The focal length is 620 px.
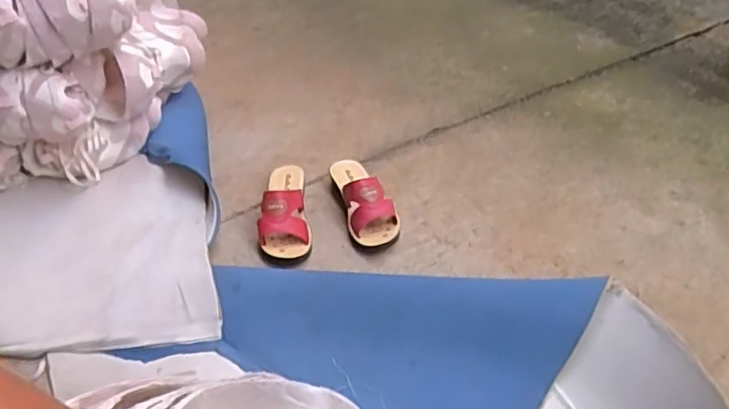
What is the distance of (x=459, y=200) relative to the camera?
114.8 centimetres

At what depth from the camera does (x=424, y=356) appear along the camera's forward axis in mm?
850

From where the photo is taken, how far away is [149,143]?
1.192 meters

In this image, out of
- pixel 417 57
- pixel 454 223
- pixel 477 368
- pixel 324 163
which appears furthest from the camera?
pixel 417 57

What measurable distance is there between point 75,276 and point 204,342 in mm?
263

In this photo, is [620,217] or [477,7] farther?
[477,7]

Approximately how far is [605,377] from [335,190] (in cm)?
58.1

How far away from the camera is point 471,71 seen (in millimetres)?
1509

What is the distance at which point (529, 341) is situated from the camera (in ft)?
2.711

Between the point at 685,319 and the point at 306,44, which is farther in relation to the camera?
the point at 306,44

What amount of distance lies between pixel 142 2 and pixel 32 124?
0.334m

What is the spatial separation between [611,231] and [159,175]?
823 mm

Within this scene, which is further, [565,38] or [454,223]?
[565,38]

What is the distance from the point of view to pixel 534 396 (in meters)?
0.795

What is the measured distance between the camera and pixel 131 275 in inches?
38.28

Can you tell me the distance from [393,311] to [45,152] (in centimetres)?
72.3

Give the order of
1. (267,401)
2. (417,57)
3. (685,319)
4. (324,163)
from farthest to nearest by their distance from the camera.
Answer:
(417,57), (324,163), (685,319), (267,401)

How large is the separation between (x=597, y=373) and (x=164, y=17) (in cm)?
101.5

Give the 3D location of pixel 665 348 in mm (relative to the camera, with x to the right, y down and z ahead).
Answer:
(379, 182, 778)

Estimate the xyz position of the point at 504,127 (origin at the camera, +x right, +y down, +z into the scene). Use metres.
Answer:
(0.302, -0.168, 1.338)

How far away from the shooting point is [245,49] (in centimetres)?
161.3

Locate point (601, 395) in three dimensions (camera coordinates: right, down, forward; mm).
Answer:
(303, 245, 792)

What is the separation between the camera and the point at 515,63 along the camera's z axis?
1.547 metres
